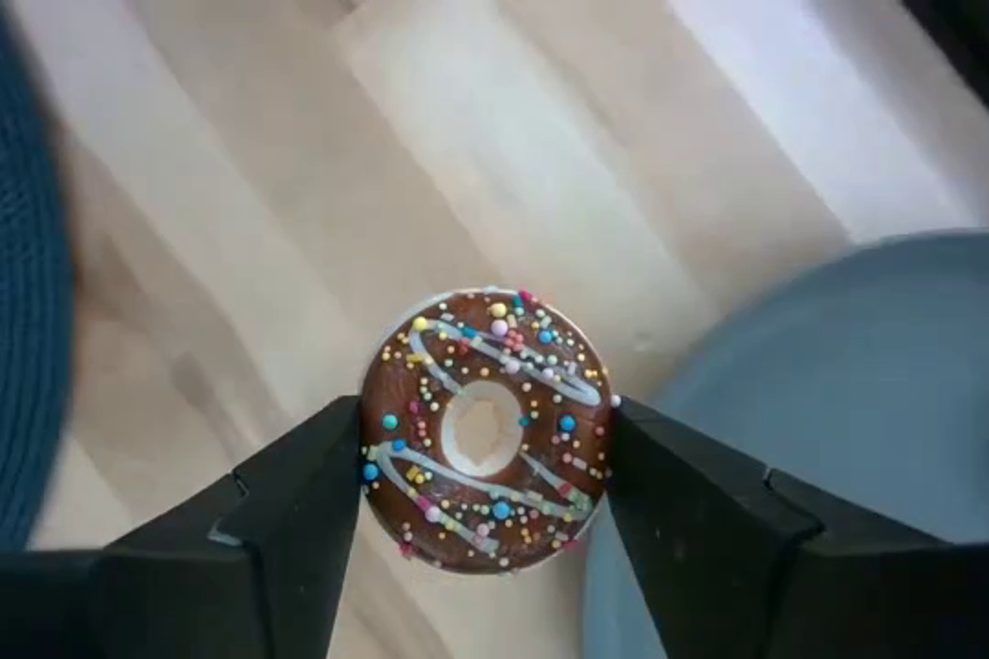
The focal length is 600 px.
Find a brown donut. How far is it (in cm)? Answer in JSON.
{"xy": [482, 515], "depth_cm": 9.7}
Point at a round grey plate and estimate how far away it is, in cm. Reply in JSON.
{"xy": [856, 381], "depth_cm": 16.4}
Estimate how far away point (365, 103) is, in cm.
17.7
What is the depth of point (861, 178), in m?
0.169
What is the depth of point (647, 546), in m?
0.087
